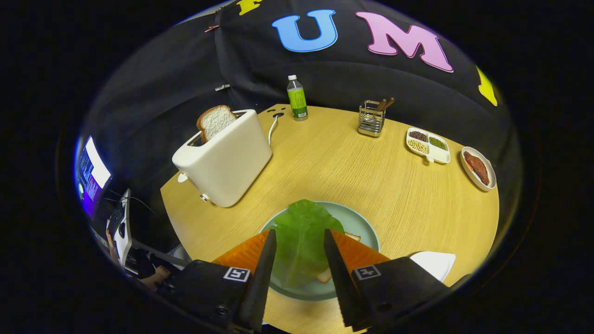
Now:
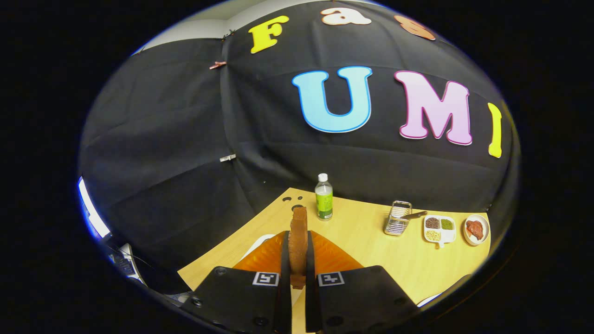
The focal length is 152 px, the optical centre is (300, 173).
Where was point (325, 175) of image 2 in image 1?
[294, 75]
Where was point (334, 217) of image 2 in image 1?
[310, 119]
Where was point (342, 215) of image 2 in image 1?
[318, 117]
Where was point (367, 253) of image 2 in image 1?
[335, 147]
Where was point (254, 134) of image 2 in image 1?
[245, 66]
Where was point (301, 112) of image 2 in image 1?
[280, 42]
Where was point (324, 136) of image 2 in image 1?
[301, 56]
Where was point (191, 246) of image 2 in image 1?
hidden
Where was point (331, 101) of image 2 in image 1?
[303, 32]
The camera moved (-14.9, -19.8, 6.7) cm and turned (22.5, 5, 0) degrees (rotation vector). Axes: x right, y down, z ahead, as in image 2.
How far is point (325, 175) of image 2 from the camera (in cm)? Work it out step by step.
Same point in image 1: (294, 75)
Lens distortion: too large to triangulate
Depth ≈ 50.6 cm
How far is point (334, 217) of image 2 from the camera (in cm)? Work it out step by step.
Same point in image 1: (310, 119)
Lens distortion: too large to triangulate
Depth ≈ 55.9 cm
